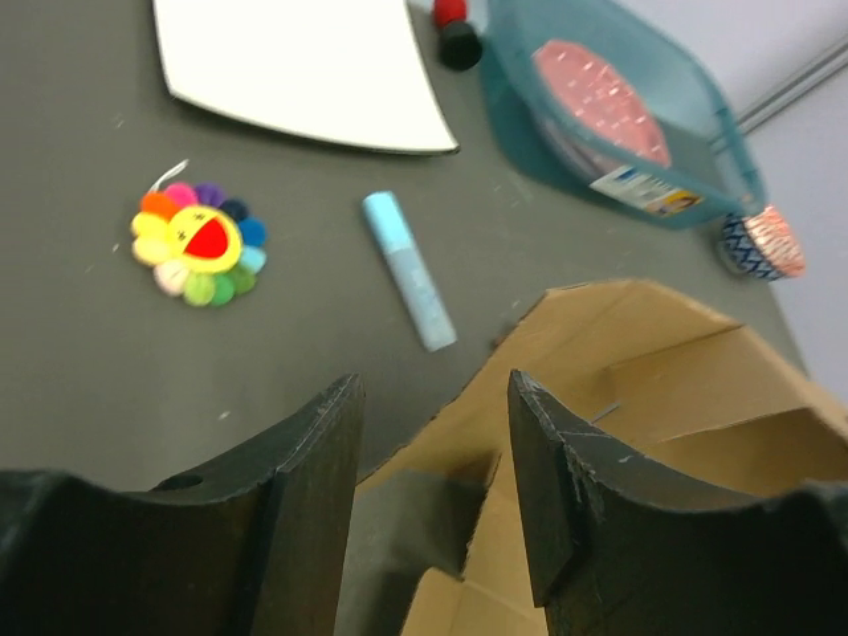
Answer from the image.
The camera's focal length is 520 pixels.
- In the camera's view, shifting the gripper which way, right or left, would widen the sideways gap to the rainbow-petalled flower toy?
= right
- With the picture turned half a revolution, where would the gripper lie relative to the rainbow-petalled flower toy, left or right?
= left
